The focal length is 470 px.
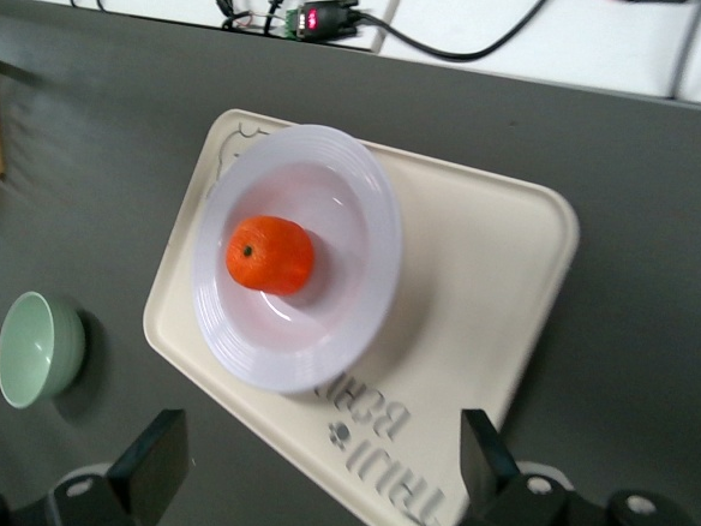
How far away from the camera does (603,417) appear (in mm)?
278

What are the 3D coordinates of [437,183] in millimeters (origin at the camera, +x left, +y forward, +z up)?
(-66, 356, 61)

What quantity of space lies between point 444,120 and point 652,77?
137 mm

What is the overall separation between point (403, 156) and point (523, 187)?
100mm

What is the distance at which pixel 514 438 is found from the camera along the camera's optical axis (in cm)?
30.2

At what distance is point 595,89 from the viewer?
313mm

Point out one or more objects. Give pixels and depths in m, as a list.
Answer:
- cream tray (485, 272): 0.326 m
- orange (271, 253): 0.362 m
- white plate (354, 189): 0.376 m

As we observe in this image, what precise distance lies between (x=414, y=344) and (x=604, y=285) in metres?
0.13

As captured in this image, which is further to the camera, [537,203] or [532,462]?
[537,203]

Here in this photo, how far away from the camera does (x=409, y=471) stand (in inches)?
13.10

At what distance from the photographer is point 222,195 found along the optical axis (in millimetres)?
448

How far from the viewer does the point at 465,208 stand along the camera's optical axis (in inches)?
13.42

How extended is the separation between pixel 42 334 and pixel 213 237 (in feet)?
1.05

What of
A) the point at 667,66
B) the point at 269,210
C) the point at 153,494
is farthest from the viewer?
the point at 269,210

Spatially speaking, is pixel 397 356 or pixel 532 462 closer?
pixel 532 462

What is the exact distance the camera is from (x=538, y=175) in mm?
319

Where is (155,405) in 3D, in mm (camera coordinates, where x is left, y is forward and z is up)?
(208, 492, -152)

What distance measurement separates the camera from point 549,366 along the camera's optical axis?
0.976 feet
